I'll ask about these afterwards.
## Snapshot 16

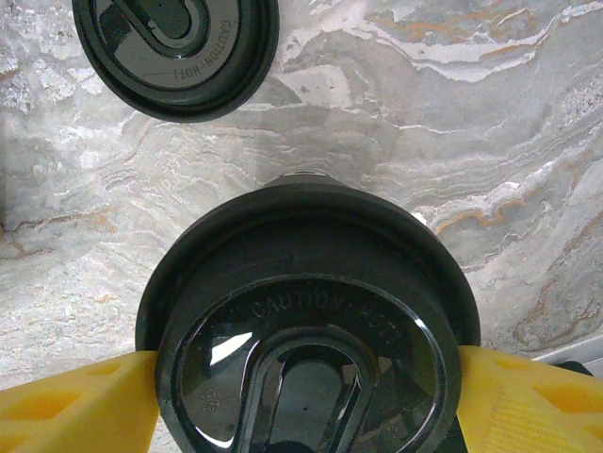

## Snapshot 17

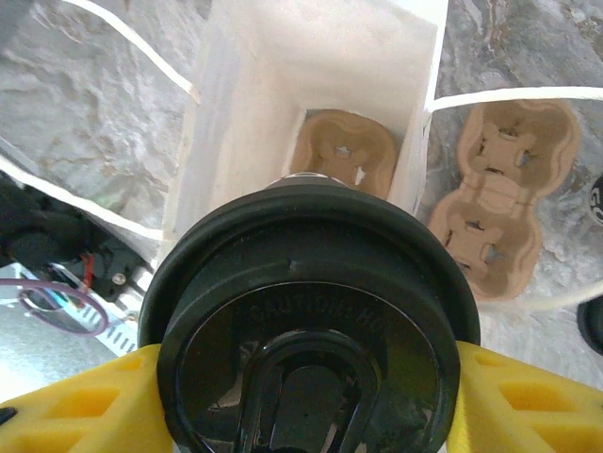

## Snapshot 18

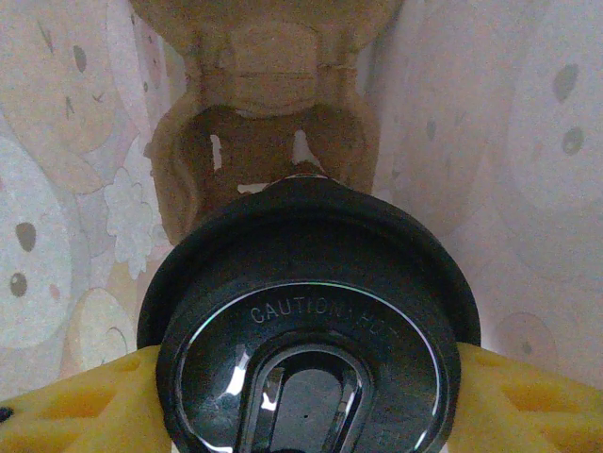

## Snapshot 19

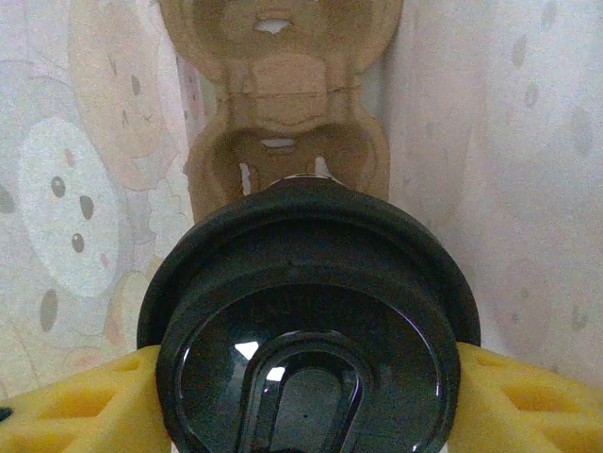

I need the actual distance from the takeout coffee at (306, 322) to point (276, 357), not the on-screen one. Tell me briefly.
About 0.9 centimetres, straight-line.
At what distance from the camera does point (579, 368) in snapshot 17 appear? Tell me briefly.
Looks like 38.7 centimetres.
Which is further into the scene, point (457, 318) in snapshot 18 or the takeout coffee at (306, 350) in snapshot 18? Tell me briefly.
Point (457, 318) in snapshot 18.
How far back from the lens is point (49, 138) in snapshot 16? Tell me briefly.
18.4 centimetres, roughly.
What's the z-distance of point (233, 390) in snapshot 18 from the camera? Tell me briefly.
7.5 centimetres.
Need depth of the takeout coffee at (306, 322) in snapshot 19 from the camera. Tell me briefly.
7.3 centimetres, roughly.
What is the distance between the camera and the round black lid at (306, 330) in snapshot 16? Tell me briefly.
7.6 centimetres or so.
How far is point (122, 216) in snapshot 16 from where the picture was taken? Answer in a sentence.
It's roughly 19.7 centimetres from the lens.
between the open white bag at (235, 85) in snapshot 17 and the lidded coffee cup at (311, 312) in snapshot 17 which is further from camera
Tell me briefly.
the open white bag
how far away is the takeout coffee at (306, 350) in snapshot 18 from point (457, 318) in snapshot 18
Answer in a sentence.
That's roughly 4.3 centimetres.
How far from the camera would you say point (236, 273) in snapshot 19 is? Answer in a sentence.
The depth is 6.9 centimetres.
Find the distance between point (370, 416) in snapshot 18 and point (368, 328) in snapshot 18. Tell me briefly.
~2.1 centimetres
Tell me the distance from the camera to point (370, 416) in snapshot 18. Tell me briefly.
Looks like 7.8 centimetres.
